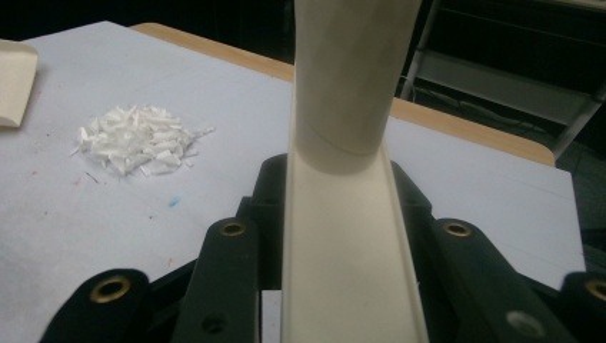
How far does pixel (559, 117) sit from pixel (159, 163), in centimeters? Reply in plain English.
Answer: Somewhere around 166.1 centimeters.
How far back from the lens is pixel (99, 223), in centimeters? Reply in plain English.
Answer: Approximately 24.9 centimeters.
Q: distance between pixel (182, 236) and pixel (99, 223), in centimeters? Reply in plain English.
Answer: I get 6.9 centimeters.
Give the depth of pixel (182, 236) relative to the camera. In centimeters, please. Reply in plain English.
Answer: The depth is 24.8 centimeters.
